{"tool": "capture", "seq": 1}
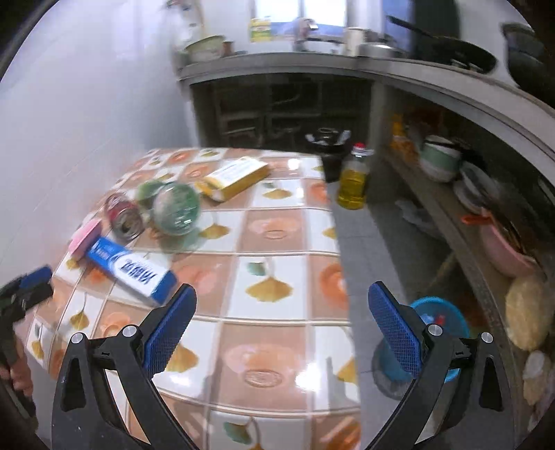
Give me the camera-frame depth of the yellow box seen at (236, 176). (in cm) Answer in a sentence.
From the lens, the yellow box seen at (236, 176) is about 38.9 cm away.
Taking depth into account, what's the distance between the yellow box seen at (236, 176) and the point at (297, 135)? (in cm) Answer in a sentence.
The 3D distance between the yellow box seen at (236, 176) and the point at (297, 135) comes to 114.4 cm.
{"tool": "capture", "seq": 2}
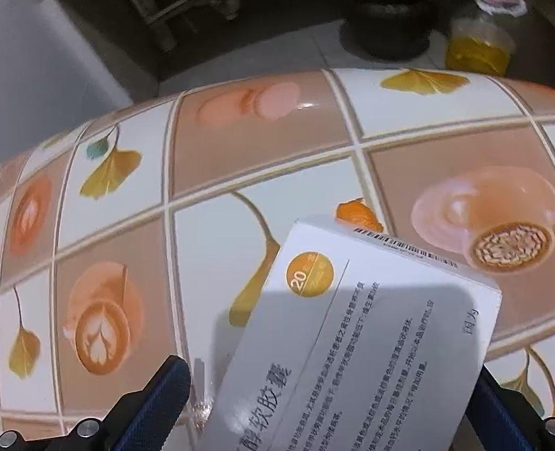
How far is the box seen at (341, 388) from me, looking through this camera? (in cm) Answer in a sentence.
From the lens, the box seen at (341, 388) is about 7.5 cm away.
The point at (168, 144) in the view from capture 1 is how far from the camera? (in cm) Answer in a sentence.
The point at (168, 144) in the view from capture 1 sits 87.0 cm from the camera.
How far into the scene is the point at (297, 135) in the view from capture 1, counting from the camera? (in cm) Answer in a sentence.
The point at (297, 135) in the view from capture 1 appears at a camera distance of 137.6 cm.
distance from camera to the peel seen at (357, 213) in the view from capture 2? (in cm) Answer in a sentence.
The distance between the camera and the peel seen at (357, 213) in the view from capture 2 comes out to 12.8 cm.
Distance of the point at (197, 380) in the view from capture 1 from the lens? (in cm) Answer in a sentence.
Along the camera's viewing axis, the point at (197, 380) in the view from capture 1 is 16.4 cm out.
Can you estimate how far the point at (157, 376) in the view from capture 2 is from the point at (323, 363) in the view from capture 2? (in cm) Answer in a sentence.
The point at (157, 376) in the view from capture 2 lies at a distance from the point at (323, 363) in the view from capture 2 of about 5.6 cm.
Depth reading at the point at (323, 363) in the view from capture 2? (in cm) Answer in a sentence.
The picture puts the point at (323, 363) in the view from capture 2 at a depth of 7.9 cm.
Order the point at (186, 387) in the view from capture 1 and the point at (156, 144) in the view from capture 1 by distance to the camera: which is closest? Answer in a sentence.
Out of the point at (186, 387) in the view from capture 1 and the point at (156, 144) in the view from capture 1, closest to the camera is the point at (186, 387) in the view from capture 1.
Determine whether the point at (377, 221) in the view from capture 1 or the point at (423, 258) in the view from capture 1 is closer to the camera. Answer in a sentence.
Out of the point at (377, 221) in the view from capture 1 and the point at (423, 258) in the view from capture 1, closest to the camera is the point at (423, 258) in the view from capture 1.
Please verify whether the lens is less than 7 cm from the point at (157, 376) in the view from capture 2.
No
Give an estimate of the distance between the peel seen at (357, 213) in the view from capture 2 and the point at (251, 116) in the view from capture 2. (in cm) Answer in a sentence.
From the peel seen at (357, 213) in the view from capture 2 to the point at (251, 116) in the view from capture 2 it is 8.0 cm.
